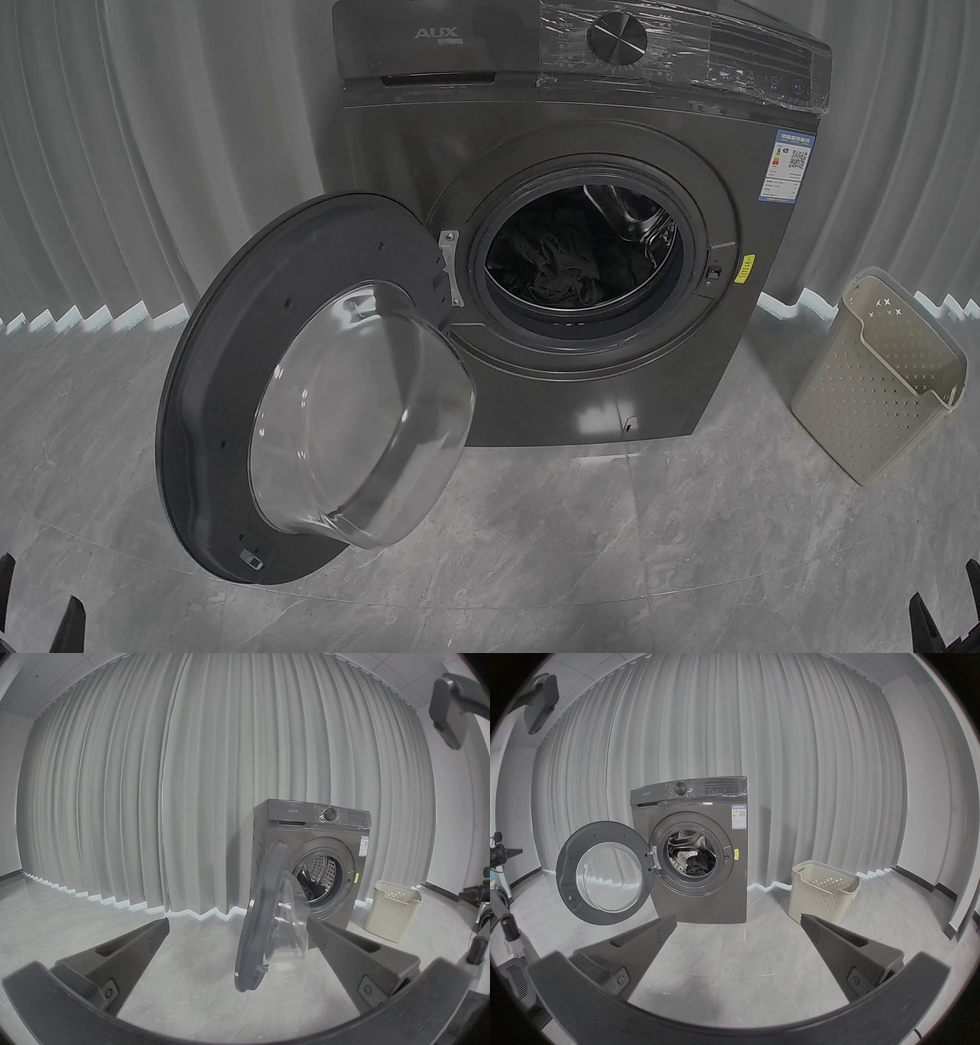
1. Which sits in front relative to the camera, the surface at (188, 952) or the surface at (226, 920)?
That's the surface at (188, 952).
2. Please estimate how far the surface at (285, 837) lies from the surface at (278, 882). (Unit: metres) Roughly is fine.
Around 0.36m.
3. Please determine whether the surface at (235, 777) is closer to the camera than the surface at (278, 882). Write 1 for yes and 0 for no.
0
4. closer one? the surface at (285, 837) / the surface at (327, 760)
The surface at (285, 837) is closer to the camera.
5. Please compute the straight-line distance between the surface at (327, 760) and the surface at (324, 885). (Unit: metres) Roughly is fine.
Looks like 0.93m.
6. depth from camera for the surface at (324, 885)
(Unit: metres) Roughly is fine.
Depth: 0.86m.
7. Between the surface at (235, 777) and the surface at (188, 952), what's the distance? (Unit: metres) Roughly is fine.
It's about 1.19m.
